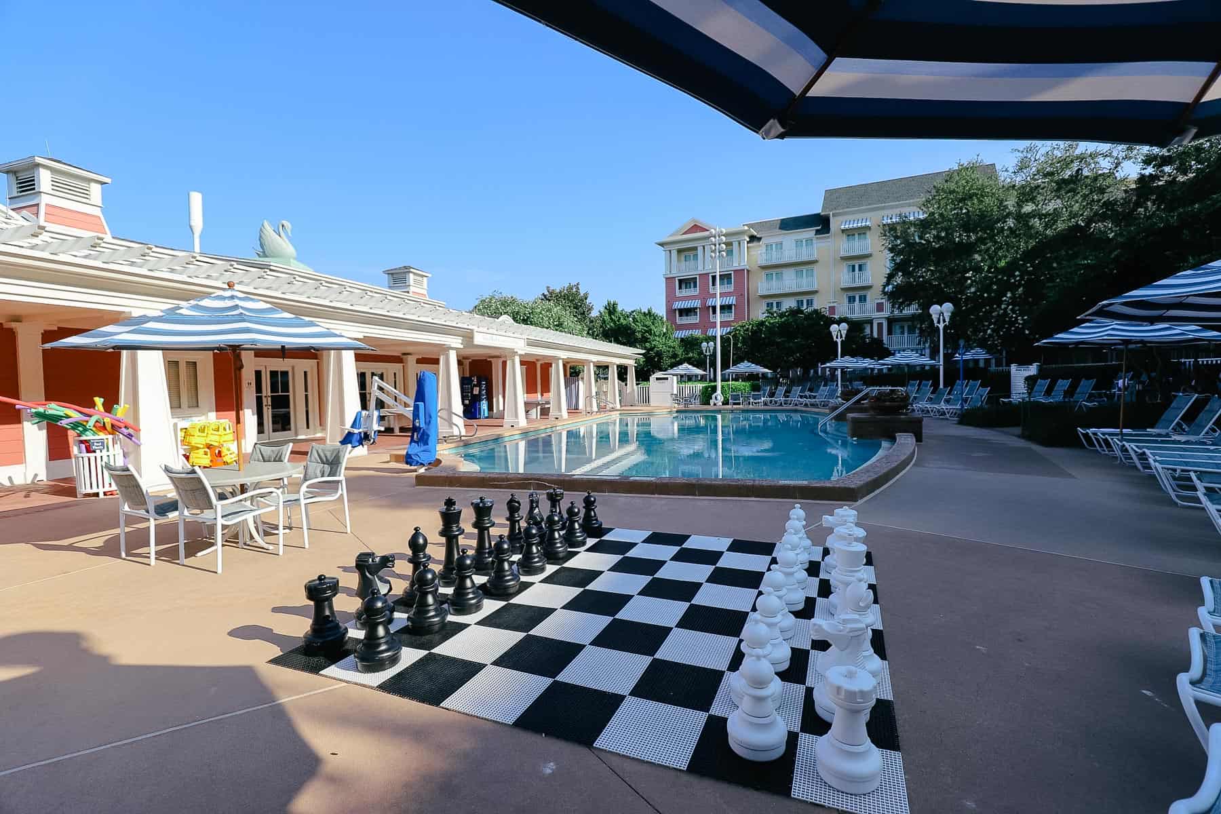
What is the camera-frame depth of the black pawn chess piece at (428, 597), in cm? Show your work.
Edge pixels: (433, 568), (420, 635)
Actual span across the line of sight ≈ 36.7 cm
Apparent span = √((433 − 420)² + (635 − 568)²) = 68 px
Focal length ≈ 550 px
Depth = focal length × actual span / apparent span = 550 × 36.7 / 68 = 296.8 cm
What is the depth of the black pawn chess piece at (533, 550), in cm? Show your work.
Edge pixels: (532, 525), (532, 575)
Actual span across the line of sight ≈ 35.4 cm
Apparent span = 575 − 525 = 50 px
Depth = focal length × actual span / apparent span = 550 × 35.4 / 50 = 389.4 cm
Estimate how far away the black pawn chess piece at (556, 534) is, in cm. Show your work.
Edge pixels: (550, 512), (560, 562)
Actual span across the line of sight ≈ 38.2 cm
Apparent span = √((560 − 550)² + (562 − 512)²) = 51 px
Depth = focal length × actual span / apparent span = 550 × 38.2 / 51 = 412.0 cm
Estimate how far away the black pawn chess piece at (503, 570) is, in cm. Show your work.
Edge pixels: (503, 535), (487, 595)
Actual span across the line of sight ≈ 39.6 cm
Apparent span = √((503 − 487)² + (595 − 535)²) = 62 px
Depth = focal length × actual span / apparent span = 550 × 39.6 / 62 = 351.3 cm
